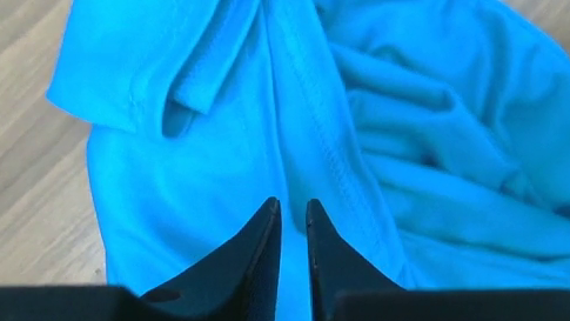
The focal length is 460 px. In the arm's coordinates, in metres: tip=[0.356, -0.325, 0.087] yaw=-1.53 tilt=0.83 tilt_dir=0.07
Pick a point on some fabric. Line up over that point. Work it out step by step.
Fabric: pixel (246, 62)
Where the gripper would land: (298, 190)
Gap right in the picture ≈ -0.022 m
Gap up in the picture ≈ 0.053 m
Picture right, in the arm's axes = (cos(yaw), sin(yaw)) = (cos(-1.53), sin(-1.53)) = (0.041, -0.999)
Picture up, in the arm's axes = (-sin(yaw), cos(yaw)) = (0.999, 0.041)
Move = gap right · picture right + gap up · picture up = -0.022 · (0.041, -0.999) + 0.053 · (0.999, 0.041) = (0.052, 0.024) m
Goal = tip + move = (0.356, -0.325) + (0.052, 0.024) = (0.408, -0.301) m
Length of the move = √(0.052² + 0.024²) = 0.057 m
Lined up already (within 0.02 m)? 0.057 ≥ 0.02, so no
